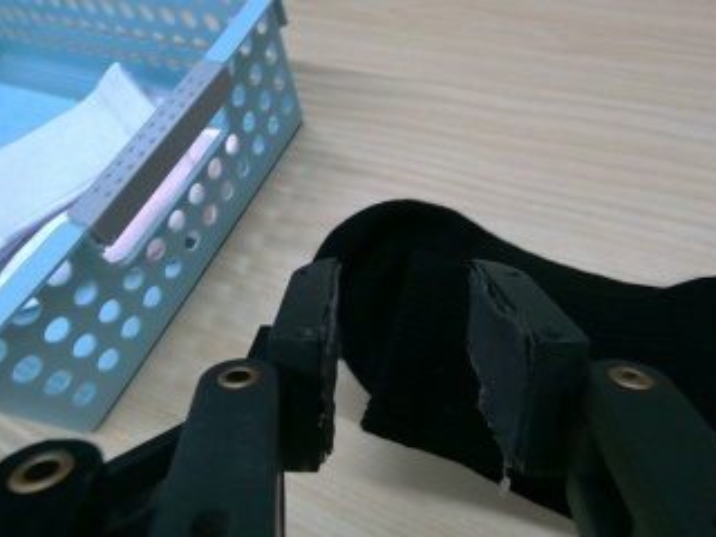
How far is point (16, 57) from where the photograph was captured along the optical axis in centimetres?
35.6

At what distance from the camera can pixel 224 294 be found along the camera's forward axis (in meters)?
0.228

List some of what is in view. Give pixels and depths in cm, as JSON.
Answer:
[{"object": "black knitted sock", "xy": [661, 307], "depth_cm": 18.0}]

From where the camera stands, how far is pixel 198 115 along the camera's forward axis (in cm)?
17.7

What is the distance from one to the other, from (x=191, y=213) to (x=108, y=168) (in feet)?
0.174

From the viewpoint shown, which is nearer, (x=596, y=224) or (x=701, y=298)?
(x=701, y=298)

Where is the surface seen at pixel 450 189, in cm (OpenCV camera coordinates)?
(4.6, -3.9, 23.9)

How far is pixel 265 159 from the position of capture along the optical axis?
25.2cm

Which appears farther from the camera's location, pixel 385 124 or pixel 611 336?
pixel 385 124

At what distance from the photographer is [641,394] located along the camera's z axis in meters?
0.065

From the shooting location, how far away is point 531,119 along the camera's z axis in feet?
0.833

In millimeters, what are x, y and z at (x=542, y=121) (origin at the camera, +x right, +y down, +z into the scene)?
(96, -77, 252)

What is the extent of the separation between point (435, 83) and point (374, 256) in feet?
0.431

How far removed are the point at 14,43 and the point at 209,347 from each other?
298mm

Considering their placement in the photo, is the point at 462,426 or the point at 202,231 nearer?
the point at 462,426

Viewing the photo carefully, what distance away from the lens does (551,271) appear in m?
0.200

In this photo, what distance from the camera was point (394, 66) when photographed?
0.292m
